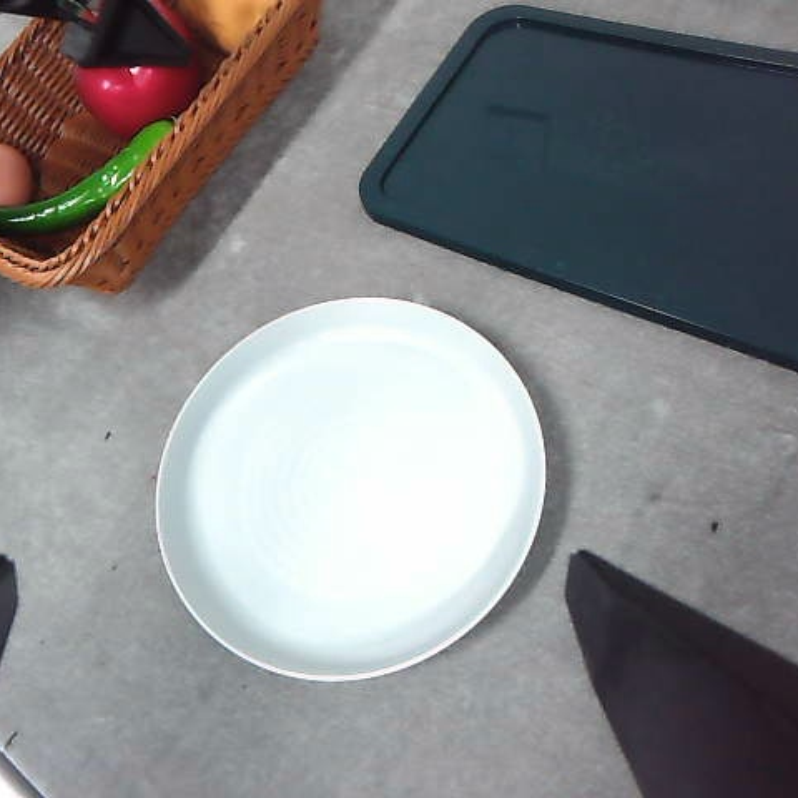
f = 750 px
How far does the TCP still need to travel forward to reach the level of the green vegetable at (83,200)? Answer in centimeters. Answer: 37.4 centimeters
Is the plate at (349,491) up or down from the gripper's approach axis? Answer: Down
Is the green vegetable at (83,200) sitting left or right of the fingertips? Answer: Left
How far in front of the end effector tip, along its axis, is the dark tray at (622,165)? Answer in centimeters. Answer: 29.5 centimeters
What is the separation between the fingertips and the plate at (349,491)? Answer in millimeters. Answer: 237 millimeters
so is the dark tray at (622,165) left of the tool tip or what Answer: No
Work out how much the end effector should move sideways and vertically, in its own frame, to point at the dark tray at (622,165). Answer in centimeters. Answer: 16.8 centimeters to the right / 4.3 centimeters up
